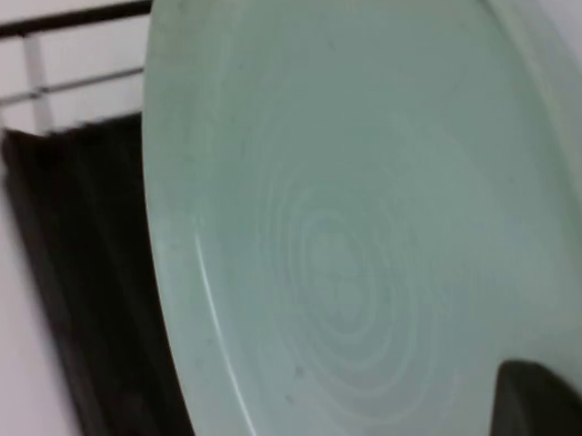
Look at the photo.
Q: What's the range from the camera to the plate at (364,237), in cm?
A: Maybe 16.8 cm.
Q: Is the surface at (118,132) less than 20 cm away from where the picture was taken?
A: no
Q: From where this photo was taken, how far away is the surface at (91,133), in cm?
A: 44.5 cm.
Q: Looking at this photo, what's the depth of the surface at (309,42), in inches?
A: Roughly 6.5 in from the viewpoint.
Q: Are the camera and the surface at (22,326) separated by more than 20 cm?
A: yes
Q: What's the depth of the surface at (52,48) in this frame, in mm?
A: Its depth is about 484 mm.
